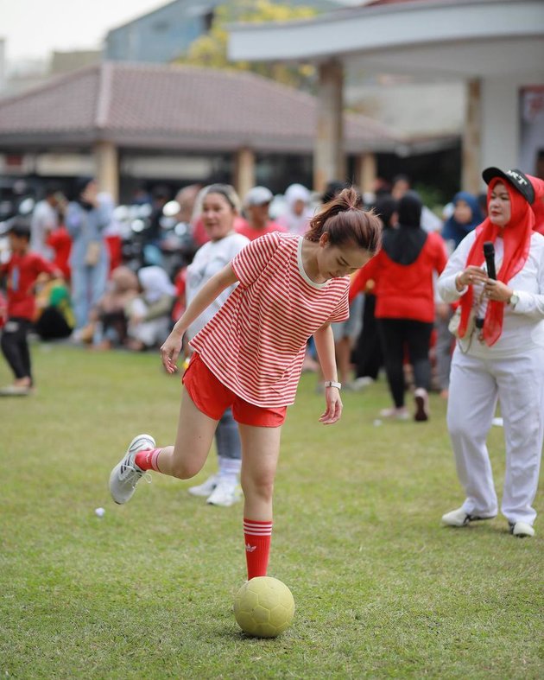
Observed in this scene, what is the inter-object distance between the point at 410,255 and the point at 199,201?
3277mm

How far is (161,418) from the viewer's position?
10.0 metres

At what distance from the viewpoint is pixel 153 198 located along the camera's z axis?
769 inches

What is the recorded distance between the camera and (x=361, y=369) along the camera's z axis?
12.3 metres

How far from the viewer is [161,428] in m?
9.47

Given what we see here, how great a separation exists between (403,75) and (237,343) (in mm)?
16209

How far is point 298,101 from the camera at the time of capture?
125 feet

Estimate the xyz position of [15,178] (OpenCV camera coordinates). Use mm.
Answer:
(-8405, -5283, 33375)

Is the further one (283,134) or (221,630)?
(283,134)

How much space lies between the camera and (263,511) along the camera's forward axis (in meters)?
4.50

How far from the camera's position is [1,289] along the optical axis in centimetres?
1894

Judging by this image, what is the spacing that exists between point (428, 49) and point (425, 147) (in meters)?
18.3

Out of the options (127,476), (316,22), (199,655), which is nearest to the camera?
(199,655)

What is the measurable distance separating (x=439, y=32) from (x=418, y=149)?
65.8ft

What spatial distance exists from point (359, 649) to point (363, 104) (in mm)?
40412

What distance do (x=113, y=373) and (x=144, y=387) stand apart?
1.22 m

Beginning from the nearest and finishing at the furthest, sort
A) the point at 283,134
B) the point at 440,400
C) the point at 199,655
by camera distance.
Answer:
the point at 199,655, the point at 440,400, the point at 283,134

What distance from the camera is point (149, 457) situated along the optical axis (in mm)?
4883

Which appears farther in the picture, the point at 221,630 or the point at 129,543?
the point at 129,543

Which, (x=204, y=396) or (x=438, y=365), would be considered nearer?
(x=204, y=396)

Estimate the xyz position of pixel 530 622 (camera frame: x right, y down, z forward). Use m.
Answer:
(1.14, 1.24, 4.49)

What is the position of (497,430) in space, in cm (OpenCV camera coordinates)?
(201, 81, 910)

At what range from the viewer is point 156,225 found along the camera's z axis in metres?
18.0
